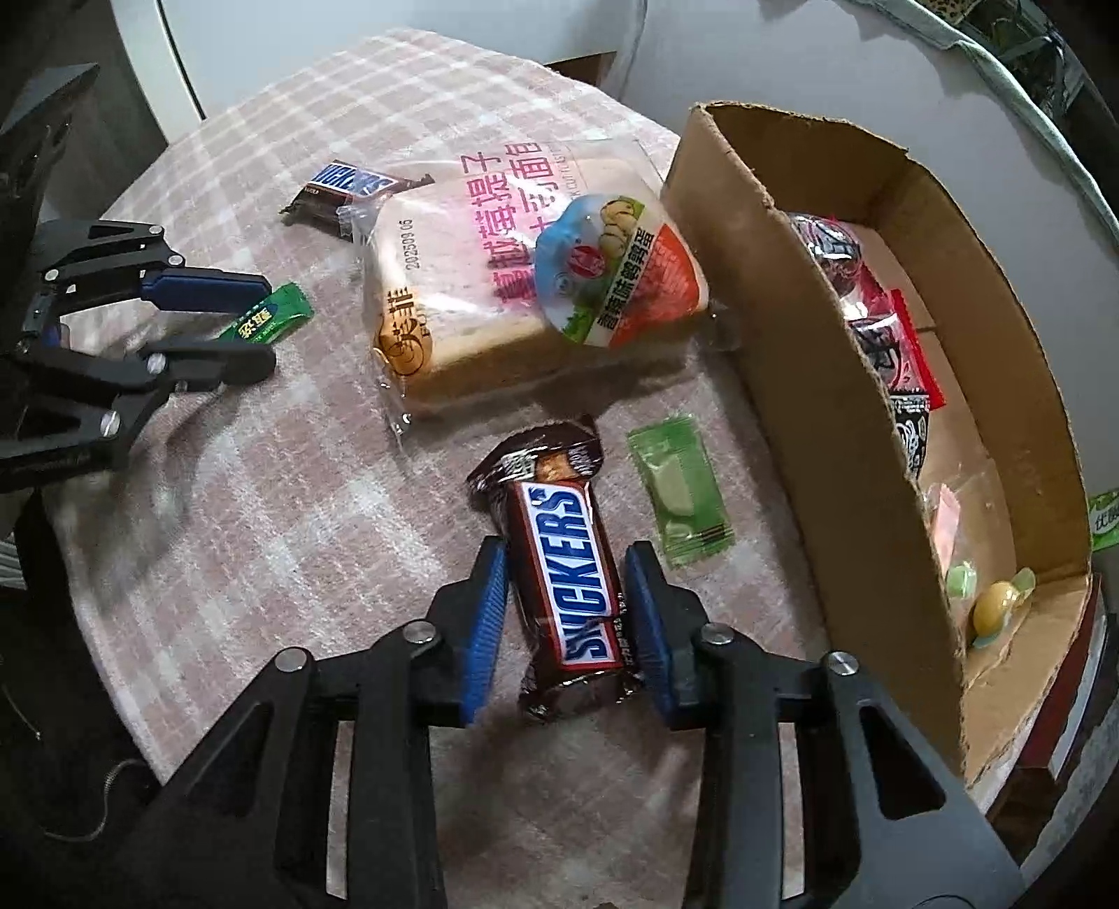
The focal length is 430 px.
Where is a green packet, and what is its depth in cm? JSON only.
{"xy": [670, 456], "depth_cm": 13.7}
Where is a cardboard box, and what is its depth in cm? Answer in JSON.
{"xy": [717, 210], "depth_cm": 12.3}
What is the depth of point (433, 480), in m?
0.13
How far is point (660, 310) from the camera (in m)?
0.12
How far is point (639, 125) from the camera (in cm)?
20.4
